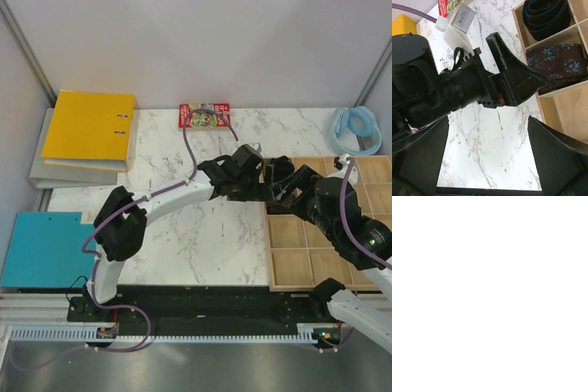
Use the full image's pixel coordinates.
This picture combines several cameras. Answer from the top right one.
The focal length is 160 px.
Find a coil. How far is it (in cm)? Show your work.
Position in the image: (547, 14)
Edges: (523, 20), (570, 20)
Span in the image = 570 - 523 = 47 px
True span ≈ 9.6 cm
Depth = focal length · true span / span in the image = 160 · 9.6 / 47 = 32.7 cm
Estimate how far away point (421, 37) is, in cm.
16.6
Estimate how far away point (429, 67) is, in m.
0.16
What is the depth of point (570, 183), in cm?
7.3
